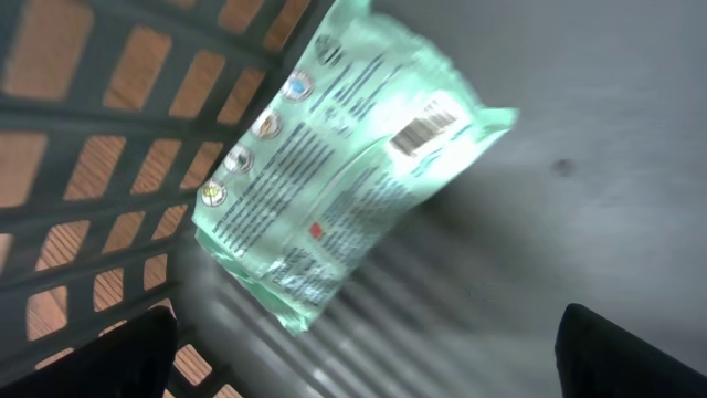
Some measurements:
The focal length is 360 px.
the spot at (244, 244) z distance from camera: 15cm
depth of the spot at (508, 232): 15cm
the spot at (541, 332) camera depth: 15cm
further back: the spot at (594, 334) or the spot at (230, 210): the spot at (230, 210)
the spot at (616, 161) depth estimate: 13cm
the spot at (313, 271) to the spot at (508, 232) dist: 8cm
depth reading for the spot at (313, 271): 15cm
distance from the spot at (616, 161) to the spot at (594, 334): 8cm
